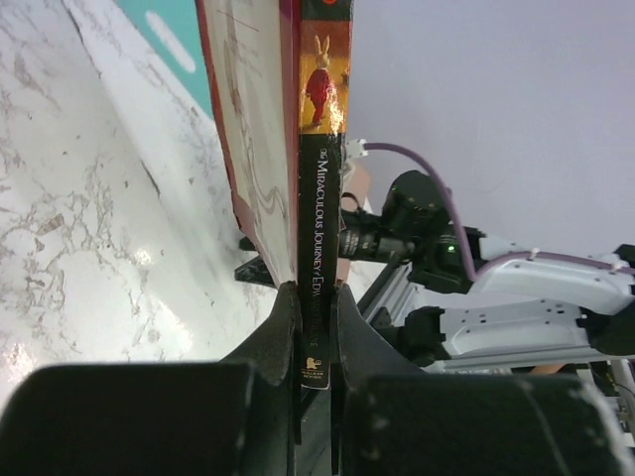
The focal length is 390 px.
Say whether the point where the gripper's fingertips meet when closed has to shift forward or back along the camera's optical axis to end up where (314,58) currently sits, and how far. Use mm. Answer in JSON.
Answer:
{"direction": "back", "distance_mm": 62}

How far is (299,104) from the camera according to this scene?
9.3 centimetres

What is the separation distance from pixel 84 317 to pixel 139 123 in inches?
8.59

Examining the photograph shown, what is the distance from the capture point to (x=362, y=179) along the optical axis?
83.8cm

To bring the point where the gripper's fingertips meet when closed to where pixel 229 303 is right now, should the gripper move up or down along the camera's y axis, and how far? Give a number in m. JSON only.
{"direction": "down", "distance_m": 0.060}

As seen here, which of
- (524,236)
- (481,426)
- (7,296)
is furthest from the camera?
(524,236)

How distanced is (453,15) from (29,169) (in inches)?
29.68

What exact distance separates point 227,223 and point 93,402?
1.580 feet

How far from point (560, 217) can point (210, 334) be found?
0.719m

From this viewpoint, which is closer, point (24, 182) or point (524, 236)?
point (24, 182)

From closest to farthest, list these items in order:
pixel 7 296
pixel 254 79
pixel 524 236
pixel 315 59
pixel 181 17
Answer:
pixel 315 59 → pixel 254 79 → pixel 7 296 → pixel 181 17 → pixel 524 236

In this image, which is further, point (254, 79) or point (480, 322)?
point (480, 322)

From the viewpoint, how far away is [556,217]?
2.589 ft

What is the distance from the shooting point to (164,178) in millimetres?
436

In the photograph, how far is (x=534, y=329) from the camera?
1.793 ft

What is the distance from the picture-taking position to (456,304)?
956 millimetres

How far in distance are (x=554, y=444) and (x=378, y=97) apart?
897 mm

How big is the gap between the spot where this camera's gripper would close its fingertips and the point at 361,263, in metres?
0.638

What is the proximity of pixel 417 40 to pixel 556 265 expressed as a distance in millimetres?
554

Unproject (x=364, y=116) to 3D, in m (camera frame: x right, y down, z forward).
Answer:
(0.094, -0.280, 0.885)

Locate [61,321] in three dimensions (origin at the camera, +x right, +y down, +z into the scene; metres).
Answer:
(-0.216, 0.068, 0.316)

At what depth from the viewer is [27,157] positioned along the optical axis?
0.326 meters

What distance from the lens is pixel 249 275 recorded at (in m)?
0.418

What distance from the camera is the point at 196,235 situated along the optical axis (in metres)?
0.456

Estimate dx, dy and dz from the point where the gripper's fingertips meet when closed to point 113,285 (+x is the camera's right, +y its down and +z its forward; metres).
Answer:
(-0.194, 0.024, 0.210)

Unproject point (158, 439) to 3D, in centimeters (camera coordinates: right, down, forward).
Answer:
(-1.3, 1.6, 3.0)

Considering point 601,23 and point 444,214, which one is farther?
point 601,23
